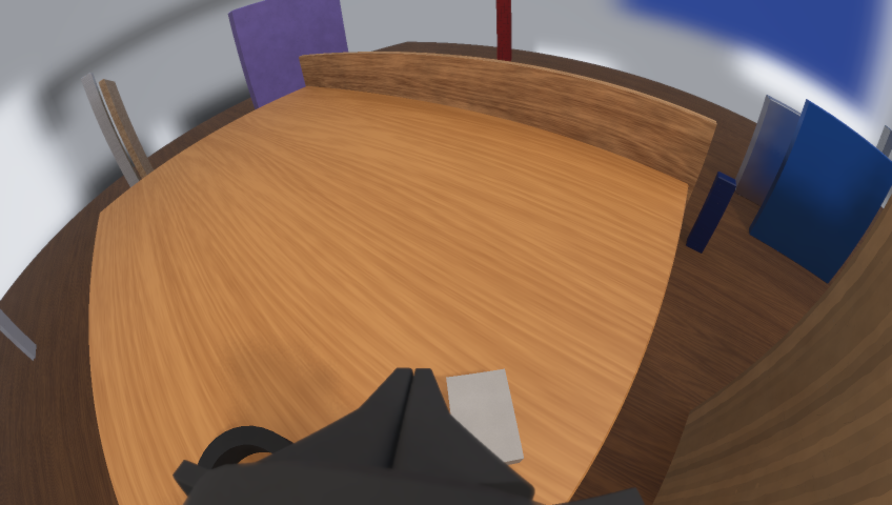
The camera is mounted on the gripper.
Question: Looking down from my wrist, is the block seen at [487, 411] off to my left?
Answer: no

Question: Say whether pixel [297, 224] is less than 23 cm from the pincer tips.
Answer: no

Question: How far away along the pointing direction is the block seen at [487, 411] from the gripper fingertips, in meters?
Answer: about 0.079 m

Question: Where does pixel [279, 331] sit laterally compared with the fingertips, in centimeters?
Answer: left by 14.7 cm

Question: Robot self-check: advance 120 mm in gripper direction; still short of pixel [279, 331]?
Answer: yes

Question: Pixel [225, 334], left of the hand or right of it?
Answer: left

